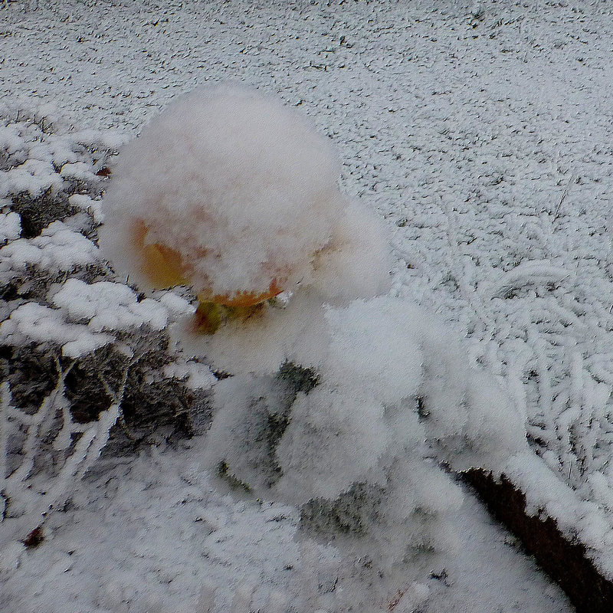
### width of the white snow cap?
The white snow cap measures 10 cm across.

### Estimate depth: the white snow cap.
Looking through the camera, the white snow cap is about 21 cm away.

